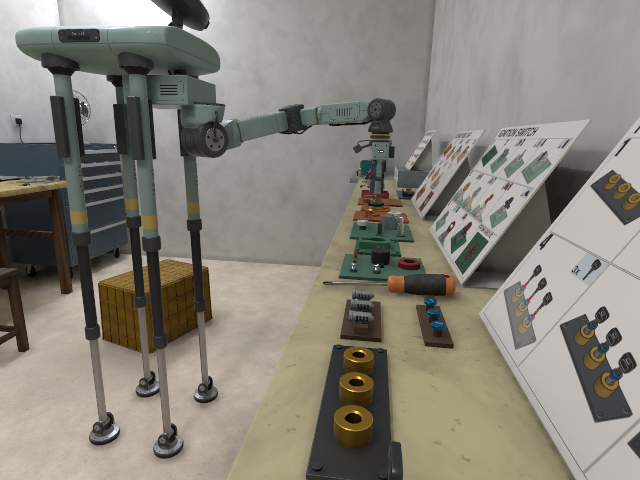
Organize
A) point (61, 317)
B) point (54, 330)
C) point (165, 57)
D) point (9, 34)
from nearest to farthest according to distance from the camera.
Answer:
1. point (165, 57)
2. point (54, 330)
3. point (61, 317)
4. point (9, 34)

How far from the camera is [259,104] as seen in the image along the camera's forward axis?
315.7 cm

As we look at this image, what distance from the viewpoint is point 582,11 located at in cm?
72.9

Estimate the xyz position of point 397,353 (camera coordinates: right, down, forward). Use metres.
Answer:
(0.086, 0.126, 0.449)

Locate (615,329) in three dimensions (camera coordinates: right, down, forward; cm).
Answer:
(23.6, 7.1, 32.2)

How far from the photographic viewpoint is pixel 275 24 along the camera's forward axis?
9.851ft

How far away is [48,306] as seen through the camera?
8.218 feet

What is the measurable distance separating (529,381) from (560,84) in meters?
0.673

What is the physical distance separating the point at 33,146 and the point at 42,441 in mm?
2055

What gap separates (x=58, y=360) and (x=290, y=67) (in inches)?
95.47

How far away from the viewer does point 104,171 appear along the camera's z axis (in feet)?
10.342

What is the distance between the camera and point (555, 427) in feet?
1.051

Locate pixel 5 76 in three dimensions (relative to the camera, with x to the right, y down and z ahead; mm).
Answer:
(-2164, -1125, 2777)

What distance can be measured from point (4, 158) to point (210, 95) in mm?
2295

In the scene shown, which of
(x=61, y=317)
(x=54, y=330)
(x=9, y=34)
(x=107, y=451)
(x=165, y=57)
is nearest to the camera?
(x=165, y=57)

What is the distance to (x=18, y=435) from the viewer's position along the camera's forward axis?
56.55 inches

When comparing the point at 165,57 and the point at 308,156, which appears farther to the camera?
the point at 308,156

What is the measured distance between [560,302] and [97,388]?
4.821 ft

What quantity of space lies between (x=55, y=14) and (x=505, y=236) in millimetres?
3867

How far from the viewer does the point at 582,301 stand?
375mm

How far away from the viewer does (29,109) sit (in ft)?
9.786

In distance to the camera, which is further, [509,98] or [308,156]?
[308,156]

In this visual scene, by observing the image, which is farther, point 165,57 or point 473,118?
point 473,118
